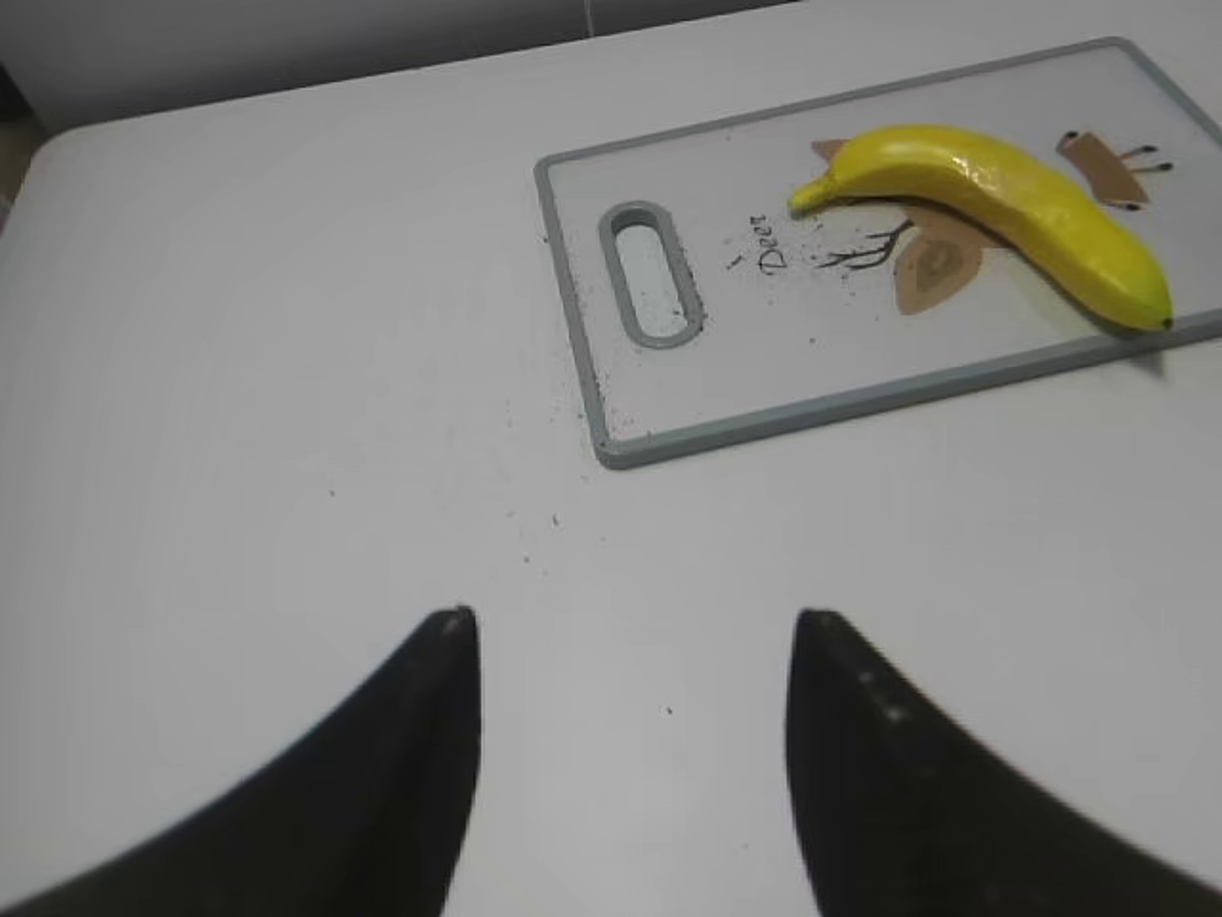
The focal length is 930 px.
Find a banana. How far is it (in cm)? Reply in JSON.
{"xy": [951, 167], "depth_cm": 46.3}
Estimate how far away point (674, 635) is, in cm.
36.9
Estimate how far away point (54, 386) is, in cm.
48.7
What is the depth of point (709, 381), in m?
0.437
